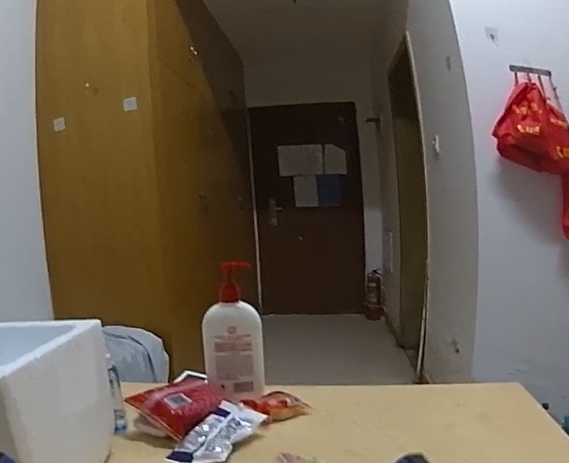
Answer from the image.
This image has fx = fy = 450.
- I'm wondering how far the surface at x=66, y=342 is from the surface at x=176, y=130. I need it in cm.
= 188
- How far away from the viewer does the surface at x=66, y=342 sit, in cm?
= 37
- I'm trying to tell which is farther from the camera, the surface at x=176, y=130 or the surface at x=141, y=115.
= surface at x=176, y=130
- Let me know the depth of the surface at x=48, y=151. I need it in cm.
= 184
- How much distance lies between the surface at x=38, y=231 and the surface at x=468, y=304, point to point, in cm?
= 191
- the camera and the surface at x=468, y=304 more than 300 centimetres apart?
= No.
